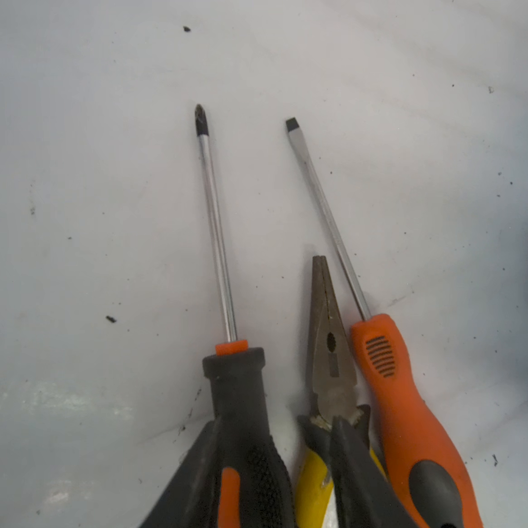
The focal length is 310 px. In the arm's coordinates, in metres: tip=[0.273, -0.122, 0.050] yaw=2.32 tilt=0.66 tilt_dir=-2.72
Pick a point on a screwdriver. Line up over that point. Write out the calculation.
Screwdriver: pixel (429, 477)
Spot straight below the gripper: (263, 421)
Error right in the picture ~ 0.067 m
Error up in the picture ~ -0.025 m
Picture right, in the arm's axes = (cos(yaw), sin(yaw)) = (cos(2.32), sin(2.32)) = (-0.681, 0.732)
Picture up, in the arm's axes = (-sin(yaw), cos(yaw)) = (-0.732, -0.681)
Move = error right * picture right + error up * picture up = 0.067 * (-0.681, 0.732) + (-0.025) * (-0.732, -0.681) = (-0.027, 0.066) m
Goal = tip + move = (0.273, -0.122) + (-0.027, 0.066) = (0.246, -0.056) m
Distance to move = sqrt((-0.027)**2 + 0.066**2) = 0.071 m
Lined up already (within 0.02 m)? 0.071 >= 0.02, so no
